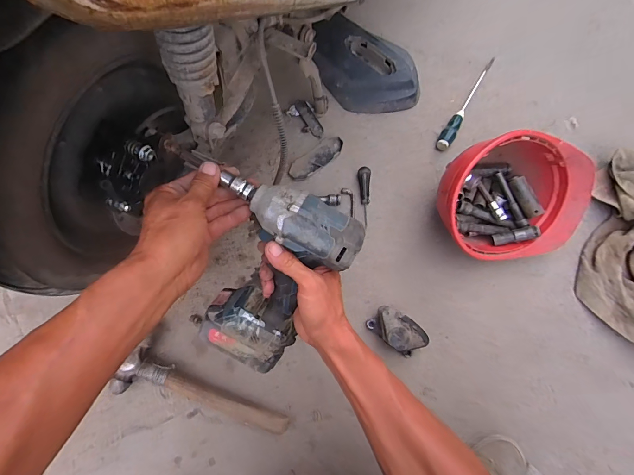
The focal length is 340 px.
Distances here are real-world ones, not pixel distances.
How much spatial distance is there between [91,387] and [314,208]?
24.3 centimetres

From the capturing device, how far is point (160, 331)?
617mm

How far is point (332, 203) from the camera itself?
2.205 feet

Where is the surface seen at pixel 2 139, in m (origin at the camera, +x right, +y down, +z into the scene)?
(-0.251, -0.078, 0.268)

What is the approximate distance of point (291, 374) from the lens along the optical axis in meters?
0.60

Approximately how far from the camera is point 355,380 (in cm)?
36.6

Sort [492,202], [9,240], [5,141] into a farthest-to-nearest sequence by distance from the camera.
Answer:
[492,202] > [9,240] > [5,141]

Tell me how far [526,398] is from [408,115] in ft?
2.01

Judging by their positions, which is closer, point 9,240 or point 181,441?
point 9,240

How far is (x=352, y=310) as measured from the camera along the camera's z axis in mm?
643

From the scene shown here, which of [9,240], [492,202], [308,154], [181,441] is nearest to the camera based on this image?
[9,240]

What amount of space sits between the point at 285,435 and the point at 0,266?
0.48 m

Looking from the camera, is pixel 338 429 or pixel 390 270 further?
pixel 390 270

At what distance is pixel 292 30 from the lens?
0.52 meters

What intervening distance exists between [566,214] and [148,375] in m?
0.81

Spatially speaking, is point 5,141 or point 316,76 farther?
point 316,76

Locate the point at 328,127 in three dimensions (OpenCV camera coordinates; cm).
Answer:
(2.6, -24.0, 73.1)

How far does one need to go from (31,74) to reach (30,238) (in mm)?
154

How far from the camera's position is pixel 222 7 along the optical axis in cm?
15.3

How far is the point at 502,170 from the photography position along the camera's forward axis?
650mm

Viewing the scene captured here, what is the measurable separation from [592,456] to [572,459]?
36 mm

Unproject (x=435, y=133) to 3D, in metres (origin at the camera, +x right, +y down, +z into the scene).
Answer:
(0.264, -0.232, 0.748)

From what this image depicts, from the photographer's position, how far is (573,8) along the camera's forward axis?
2.892ft
